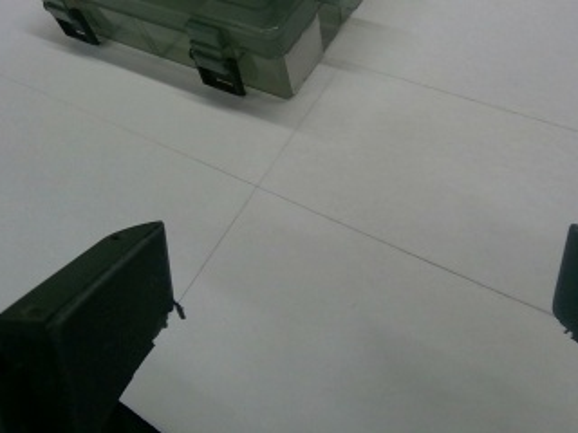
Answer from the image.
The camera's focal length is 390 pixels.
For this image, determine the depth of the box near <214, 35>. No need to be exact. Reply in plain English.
193 millimetres or so.
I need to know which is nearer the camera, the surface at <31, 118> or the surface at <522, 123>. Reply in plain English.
The closer one is the surface at <522, 123>.
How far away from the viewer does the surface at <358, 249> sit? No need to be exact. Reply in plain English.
The depth is 175 millimetres.
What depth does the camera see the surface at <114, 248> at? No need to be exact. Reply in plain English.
I'd estimate 81 millimetres.
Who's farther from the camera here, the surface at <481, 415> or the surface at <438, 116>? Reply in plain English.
Probably the surface at <438, 116>.
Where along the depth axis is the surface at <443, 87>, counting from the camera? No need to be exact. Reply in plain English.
I'd say 206 millimetres.
